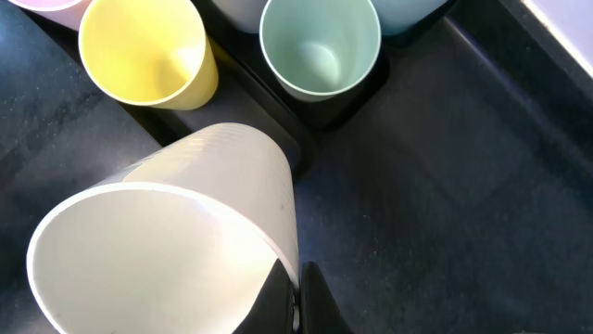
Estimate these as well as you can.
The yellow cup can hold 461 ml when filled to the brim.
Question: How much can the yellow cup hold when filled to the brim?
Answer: The yellow cup can hold 461 ml.

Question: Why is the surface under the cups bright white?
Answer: It isn't white; it's dark, nearly black.

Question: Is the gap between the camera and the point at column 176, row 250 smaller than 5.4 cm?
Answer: nope

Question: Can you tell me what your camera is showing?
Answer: A white cup is held up close at the gripper's dark fingertips, above a dark surface where several pastel-coloured cups sit in a black holder.

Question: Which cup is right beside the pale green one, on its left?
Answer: The yellow cup

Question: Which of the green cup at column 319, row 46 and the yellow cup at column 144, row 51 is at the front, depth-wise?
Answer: the yellow cup

